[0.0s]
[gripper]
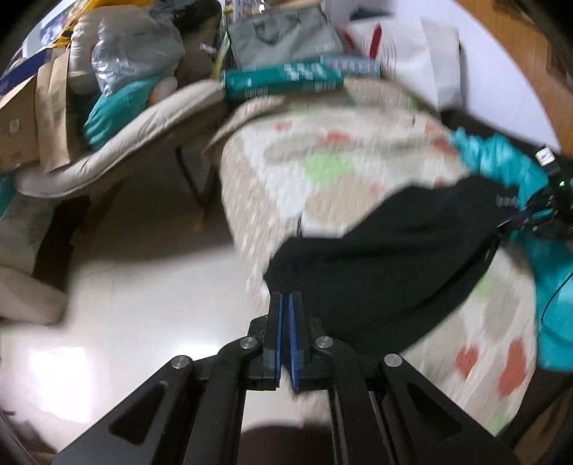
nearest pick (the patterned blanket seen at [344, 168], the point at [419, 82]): The patterned blanket seen at [344, 168]
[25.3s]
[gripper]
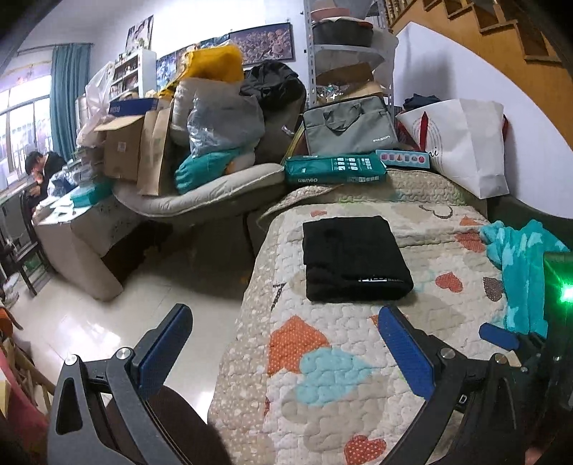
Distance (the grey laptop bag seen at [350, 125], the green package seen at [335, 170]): 330 mm
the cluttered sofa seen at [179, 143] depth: 783 mm
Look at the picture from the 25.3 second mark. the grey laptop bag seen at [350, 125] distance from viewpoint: 806 mm
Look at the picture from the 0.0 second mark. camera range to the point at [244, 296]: 599 mm
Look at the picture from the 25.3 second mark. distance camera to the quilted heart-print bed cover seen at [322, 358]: 257 mm
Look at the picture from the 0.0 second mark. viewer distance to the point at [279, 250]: 268 mm
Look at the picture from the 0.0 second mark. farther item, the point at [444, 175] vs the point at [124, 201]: The point at [124, 201]
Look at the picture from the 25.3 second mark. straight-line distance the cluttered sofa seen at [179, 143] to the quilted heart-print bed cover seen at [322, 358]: 915 mm
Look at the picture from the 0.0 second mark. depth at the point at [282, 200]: 331 mm
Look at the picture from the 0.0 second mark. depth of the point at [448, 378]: 166 mm
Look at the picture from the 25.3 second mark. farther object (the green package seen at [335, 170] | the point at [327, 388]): The green package seen at [335, 170]
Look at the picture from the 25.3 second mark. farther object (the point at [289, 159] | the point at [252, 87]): The point at [252, 87]
